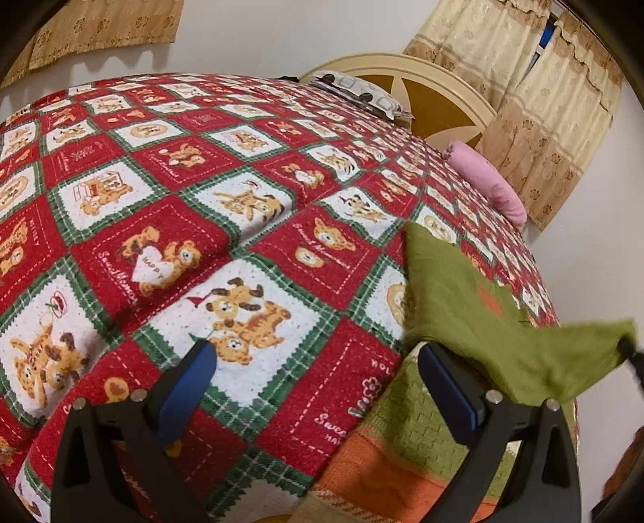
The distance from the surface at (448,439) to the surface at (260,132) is 15 inches.
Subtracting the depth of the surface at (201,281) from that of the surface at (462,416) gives -3 inches.
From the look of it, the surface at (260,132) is 12 inches from the camera.
